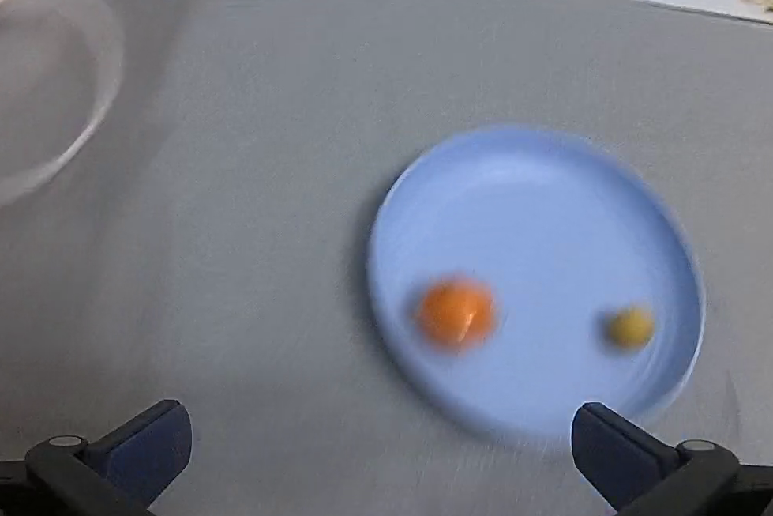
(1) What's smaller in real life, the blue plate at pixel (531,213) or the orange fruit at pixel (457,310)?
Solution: the orange fruit
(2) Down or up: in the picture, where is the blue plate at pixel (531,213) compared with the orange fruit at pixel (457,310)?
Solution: up
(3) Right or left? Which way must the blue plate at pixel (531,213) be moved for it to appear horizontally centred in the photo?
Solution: left
